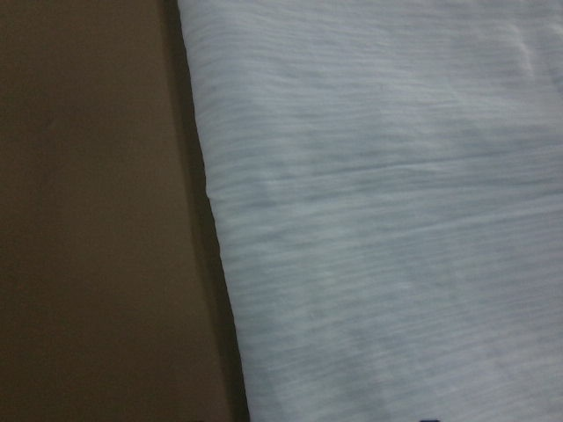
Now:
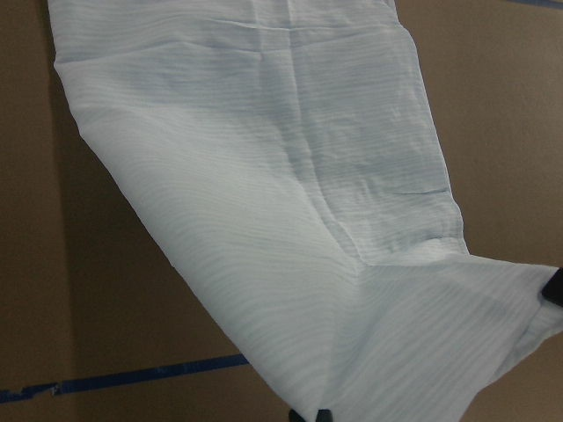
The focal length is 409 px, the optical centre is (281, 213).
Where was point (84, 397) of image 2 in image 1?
out of view
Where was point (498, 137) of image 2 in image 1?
out of view
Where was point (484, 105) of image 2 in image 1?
out of view
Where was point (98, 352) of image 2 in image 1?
out of view
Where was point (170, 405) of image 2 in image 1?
out of view
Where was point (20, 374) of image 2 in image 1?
out of view
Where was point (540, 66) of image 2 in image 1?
out of view
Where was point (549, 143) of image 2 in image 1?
out of view
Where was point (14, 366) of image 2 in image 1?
out of view
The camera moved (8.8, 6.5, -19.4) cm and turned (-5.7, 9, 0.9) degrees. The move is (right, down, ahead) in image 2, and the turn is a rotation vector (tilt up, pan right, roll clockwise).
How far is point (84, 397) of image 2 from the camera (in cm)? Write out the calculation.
Match in image 1: out of view, so can't triangulate
Depth by eye: about 31.8 cm
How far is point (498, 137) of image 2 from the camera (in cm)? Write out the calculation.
Match in image 1: out of view, so can't triangulate
Depth by eye: about 47.5 cm
